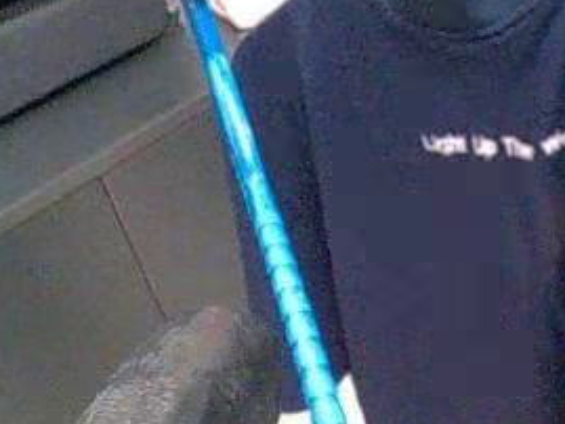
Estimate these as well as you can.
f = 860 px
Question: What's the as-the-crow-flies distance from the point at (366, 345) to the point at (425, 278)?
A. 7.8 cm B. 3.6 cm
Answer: A

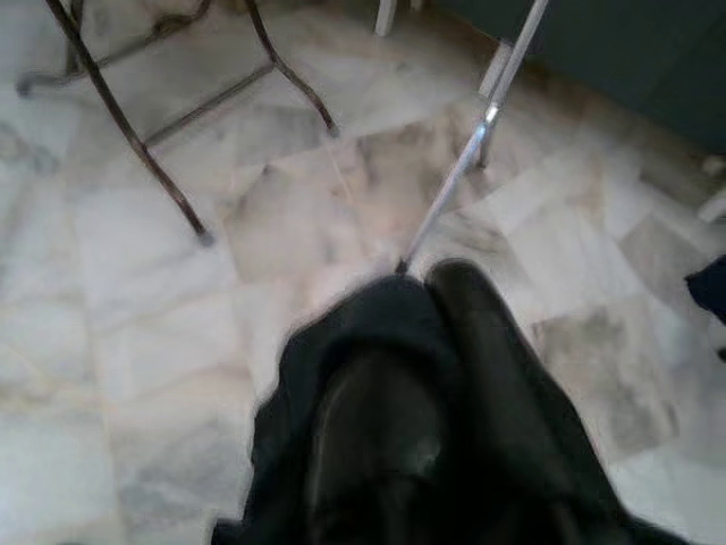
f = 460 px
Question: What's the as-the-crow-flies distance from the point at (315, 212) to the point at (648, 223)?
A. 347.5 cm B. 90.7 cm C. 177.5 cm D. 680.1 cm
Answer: B

